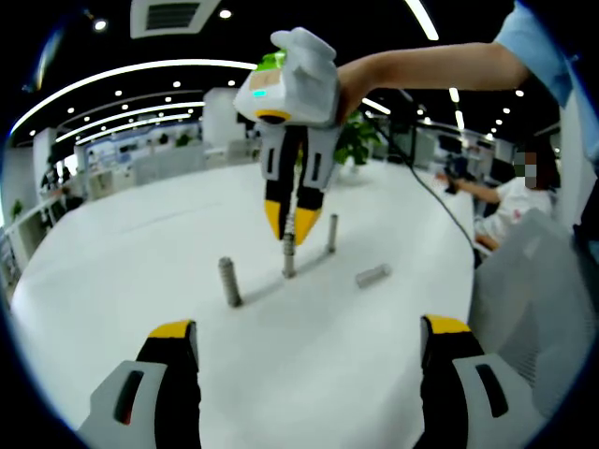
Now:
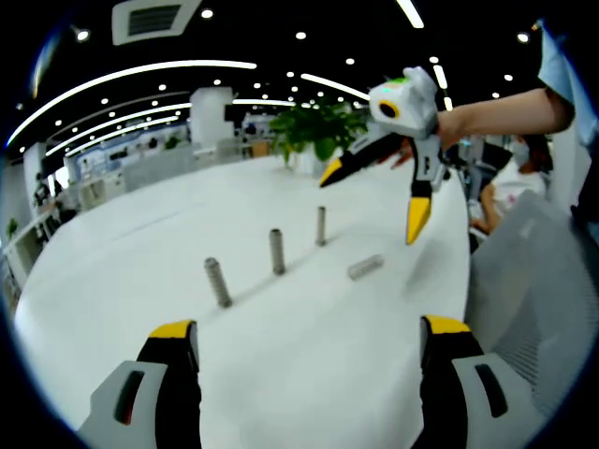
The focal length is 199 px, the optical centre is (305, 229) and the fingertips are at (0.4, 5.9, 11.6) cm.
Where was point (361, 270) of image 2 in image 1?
[369, 279]
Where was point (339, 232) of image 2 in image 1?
[349, 240]
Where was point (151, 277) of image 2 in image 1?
[158, 272]
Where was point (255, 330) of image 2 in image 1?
[265, 331]
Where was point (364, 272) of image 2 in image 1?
[371, 281]
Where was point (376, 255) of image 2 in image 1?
[384, 265]
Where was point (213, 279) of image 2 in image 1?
[226, 278]
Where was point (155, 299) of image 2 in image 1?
[162, 295]
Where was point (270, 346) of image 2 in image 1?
[278, 347]
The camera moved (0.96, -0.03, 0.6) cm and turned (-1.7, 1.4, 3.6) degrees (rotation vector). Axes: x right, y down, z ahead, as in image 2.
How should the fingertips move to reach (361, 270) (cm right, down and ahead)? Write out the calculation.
Same point in image 1: (369, 279)
Lens distortion: small
With the camera's turn undone = (369, 279) rotated by (1.7, -1.4, -3.6) degrees = (366, 269)
Parallax in x = 366 - 361 = 5 px, too small to triangulate
Depth by eye ≈ 23.4 cm
Right of the camera ≈ 6.9 cm
Down from the camera ≈ 5.1 cm
Offset = (right, down, depth) - fingertips = (6.9, 5.1, 23.4) - (0.4, 5.9, 11.6) = (6.5, -0.8, 11.8) cm
Would closing now pinch that exact spot? no
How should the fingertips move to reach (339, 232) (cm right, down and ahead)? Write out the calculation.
Same point in image 1: (349, 240)
Lens distortion: small
With the camera's turn undone = (349, 240) rotated by (1.7, -1.4, -3.6) degrees = (344, 231)
Parallax in x = 344 - 339 = 5 px, too small to triangulate
Depth by eye ≈ 33.2 cm
Right of the camera = (x - centre x) · depth / focal length = (339 - 305) · 33.2 / 199 = 5.7 cm
Down from the camera = (y - centre y) · depth / focal length = (232 - 229) · 33.2 / 199 = 0.5 cm
Offset = (right, down, depth) - fingertips = (5.7, 0.5, 33.2) - (0.4, 5.9, 11.6) = (5.3, -5.4, 21.6) cm
Would closing now pinch that exact spot? no
